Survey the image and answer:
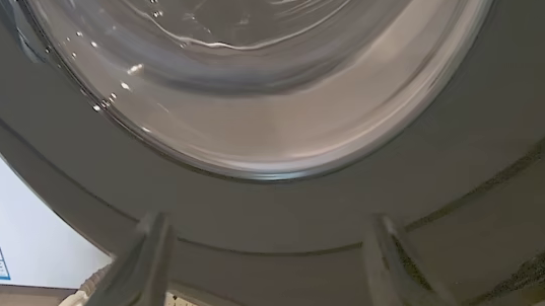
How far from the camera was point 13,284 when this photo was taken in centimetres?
59.4

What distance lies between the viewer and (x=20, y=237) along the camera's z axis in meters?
0.540

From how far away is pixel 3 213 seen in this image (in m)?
0.515

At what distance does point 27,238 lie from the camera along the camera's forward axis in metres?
0.540
